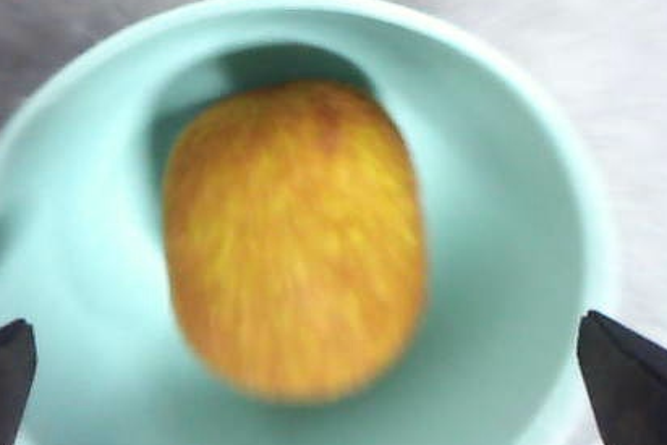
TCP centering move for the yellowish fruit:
left 0.4 cm, then up 0.5 cm
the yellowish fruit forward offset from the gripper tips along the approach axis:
2.6 cm
